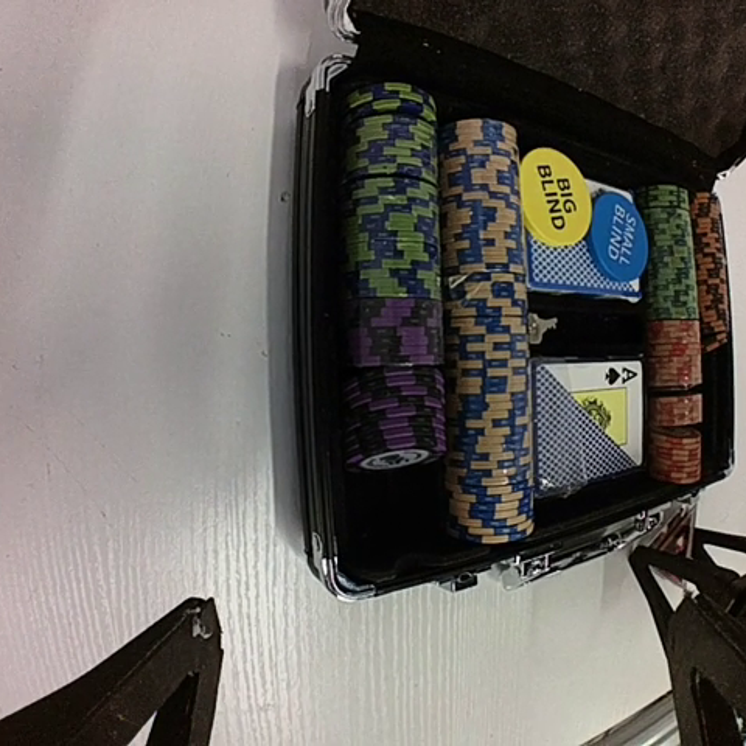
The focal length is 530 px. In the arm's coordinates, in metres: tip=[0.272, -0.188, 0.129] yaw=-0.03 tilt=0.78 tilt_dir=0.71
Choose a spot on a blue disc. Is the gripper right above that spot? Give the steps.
Blue disc: at (619, 237)
Spot straight below the gripper: (257, 511)
Error right in the picture ≈ 0.173 m
Error up in the picture ≈ 0.131 m
Picture right, in the arm's axes = (cos(yaw), sin(yaw)) = (cos(-0.03), sin(-0.03)) = (1.000, -0.030)
Picture up, in the arm's axes = (-sin(yaw), cos(yaw)) = (0.030, 1.000)
Move = error right × picture right + error up × picture up = 0.173 × (1.000, -0.030) + 0.131 × (0.030, 1.000) = (0.177, 0.126) m
Target = tip + move = (0.272, -0.188) + (0.177, 0.126) = (0.449, -0.062) m
Distance to move = √(0.177² + 0.126²) = 0.217 m
Lined up (within 0.02 m)? 0.217 ≥ 0.02, so no
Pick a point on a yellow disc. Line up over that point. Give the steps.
Yellow disc: at (557, 201)
Spot straight below the gripper: (257, 511)
Error right in the picture ≈ 0.127 m
Error up in the picture ≈ 0.140 m
Picture right, in the arm's axes = (cos(yaw), sin(yaw)) = (cos(-0.03), sin(-0.03)) = (1.000, -0.030)
Picture up, in the arm's axes = (-sin(yaw), cos(yaw)) = (0.030, 1.000)
Move = error right × picture right + error up × picture up = 0.127 × (1.000, -0.030) + 0.140 × (0.030, 1.000) = (0.131, 0.136) m
Target = tip + move = (0.272, -0.188) + (0.131, 0.136) = (0.403, -0.052) m
Distance to move = √(0.131² + 0.136²) = 0.189 m
Lined up to begin with (within 0.02 m)? 0.189 ≥ 0.02, so no
